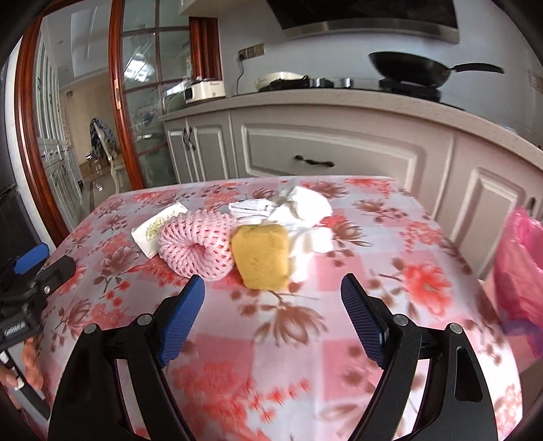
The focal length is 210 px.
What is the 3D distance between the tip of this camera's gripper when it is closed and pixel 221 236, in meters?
0.084

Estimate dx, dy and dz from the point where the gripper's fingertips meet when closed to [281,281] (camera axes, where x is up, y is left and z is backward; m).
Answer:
(-0.020, -0.008, -0.072)

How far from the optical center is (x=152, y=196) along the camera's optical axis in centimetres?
45.4

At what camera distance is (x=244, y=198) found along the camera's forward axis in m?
0.394

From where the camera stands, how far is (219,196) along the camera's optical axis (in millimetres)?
409

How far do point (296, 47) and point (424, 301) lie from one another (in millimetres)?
1324

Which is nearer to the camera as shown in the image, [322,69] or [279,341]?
[279,341]

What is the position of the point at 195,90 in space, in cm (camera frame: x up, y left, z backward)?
(87.5, 50.4, -109.3)

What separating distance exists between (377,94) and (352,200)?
0.834 ft

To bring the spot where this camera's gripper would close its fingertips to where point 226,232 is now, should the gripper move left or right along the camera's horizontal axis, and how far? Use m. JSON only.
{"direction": "left", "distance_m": 0.046}

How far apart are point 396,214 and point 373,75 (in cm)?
86.6

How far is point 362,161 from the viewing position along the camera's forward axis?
0.488m

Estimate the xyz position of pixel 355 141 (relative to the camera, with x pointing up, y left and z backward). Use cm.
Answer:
(21.1, -21.0, -47.6)

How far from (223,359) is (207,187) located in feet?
1.256

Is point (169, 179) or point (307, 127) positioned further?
point (169, 179)

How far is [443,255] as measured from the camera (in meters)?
0.220

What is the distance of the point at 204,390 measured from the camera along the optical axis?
0.406 ft

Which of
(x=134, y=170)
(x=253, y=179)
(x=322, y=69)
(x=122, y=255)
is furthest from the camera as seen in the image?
(x=134, y=170)

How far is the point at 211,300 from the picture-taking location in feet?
0.674

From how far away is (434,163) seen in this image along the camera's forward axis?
355mm

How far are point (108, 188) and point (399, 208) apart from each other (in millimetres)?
3409

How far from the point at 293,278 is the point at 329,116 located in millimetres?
447

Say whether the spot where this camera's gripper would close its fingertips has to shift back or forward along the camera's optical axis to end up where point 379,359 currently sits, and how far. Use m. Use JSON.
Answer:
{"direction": "back", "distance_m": 0.066}

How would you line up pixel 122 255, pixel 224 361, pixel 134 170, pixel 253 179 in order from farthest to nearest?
pixel 134 170 > pixel 253 179 > pixel 122 255 > pixel 224 361

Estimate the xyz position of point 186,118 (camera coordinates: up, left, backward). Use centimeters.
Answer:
(55.7, 45.4, -93.6)

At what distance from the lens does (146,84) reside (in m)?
1.075
